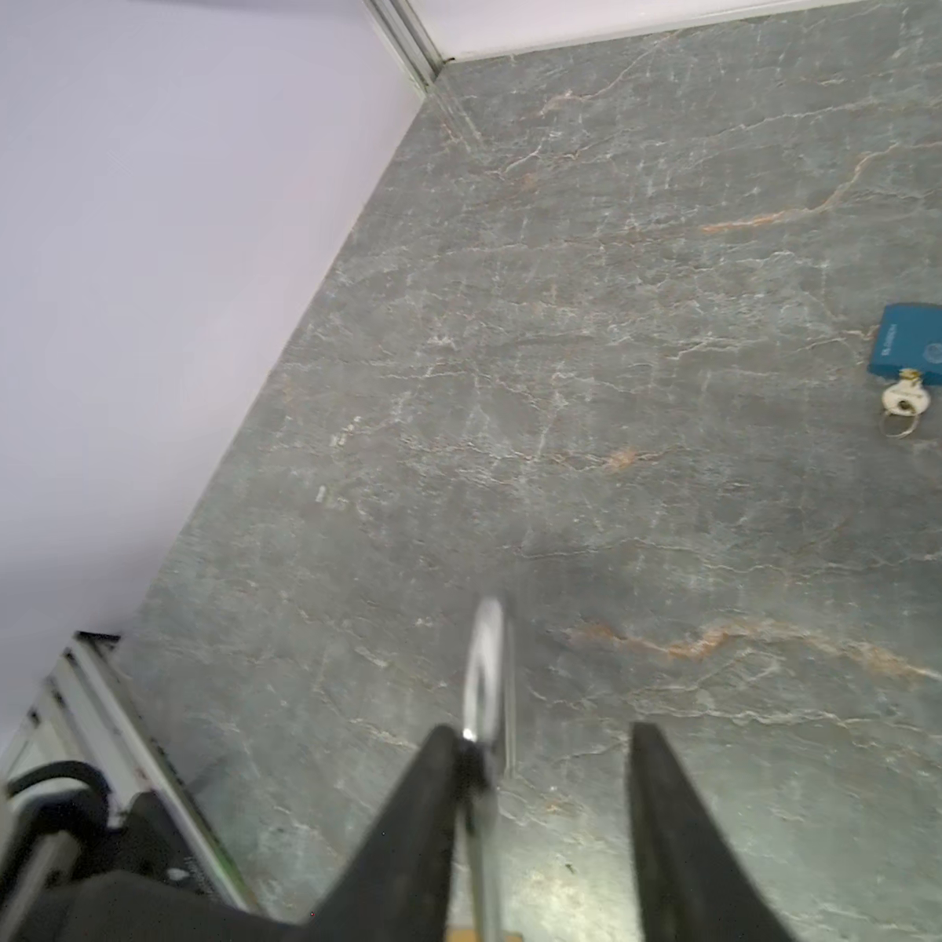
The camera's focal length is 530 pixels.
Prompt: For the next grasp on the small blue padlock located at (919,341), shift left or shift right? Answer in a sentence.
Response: To bring the tool in line with the small blue padlock located at (919,341), nudge it right.

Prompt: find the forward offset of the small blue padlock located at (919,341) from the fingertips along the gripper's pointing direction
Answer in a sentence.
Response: To be level with the small blue padlock located at (919,341), the gripper must still advance 20.1 centimeters.

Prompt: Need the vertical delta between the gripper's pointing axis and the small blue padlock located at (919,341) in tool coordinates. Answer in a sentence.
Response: In the gripper frame, the small blue padlock located at (919,341)'s up/down displacement from the approach line is 1.3 centimeters up.

